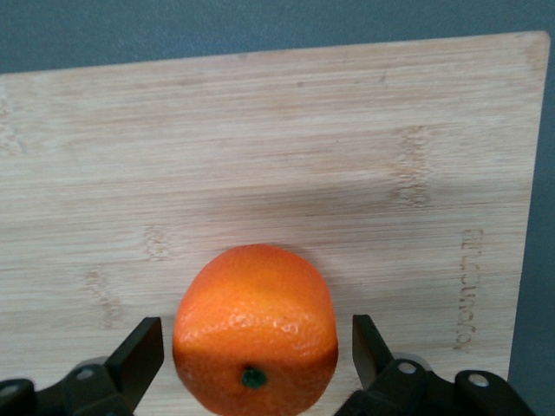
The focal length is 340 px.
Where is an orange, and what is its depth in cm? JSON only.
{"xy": [255, 335], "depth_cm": 11.5}
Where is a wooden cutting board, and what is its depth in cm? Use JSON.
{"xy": [378, 160], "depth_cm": 15.1}
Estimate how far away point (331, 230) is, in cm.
16.0
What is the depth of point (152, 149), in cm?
15.3
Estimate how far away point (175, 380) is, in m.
0.185
